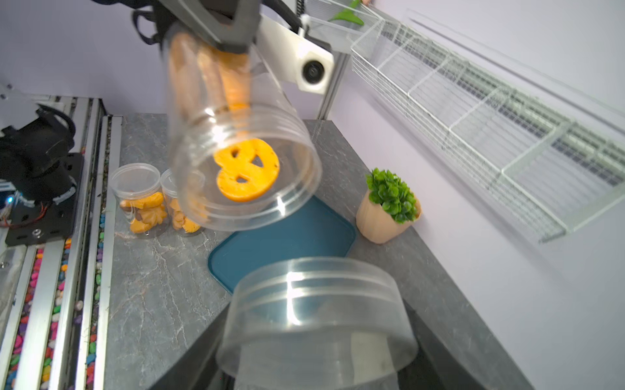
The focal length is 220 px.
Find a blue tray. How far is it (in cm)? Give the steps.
Pixel: (313, 232)
Edge pixels: (208, 265), (346, 220)
Size in the image = √((346 - 208)² + (265 - 220)²) = 145 px
Actual size ≈ 34.0 cm
Depth = focal length × actual size / size in the image = 220 × 34.0 / 145 = 51.6 cm
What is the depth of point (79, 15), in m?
0.48
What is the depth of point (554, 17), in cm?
38.9
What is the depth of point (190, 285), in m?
0.38
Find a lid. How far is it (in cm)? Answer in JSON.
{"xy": [135, 179], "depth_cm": 34.6}
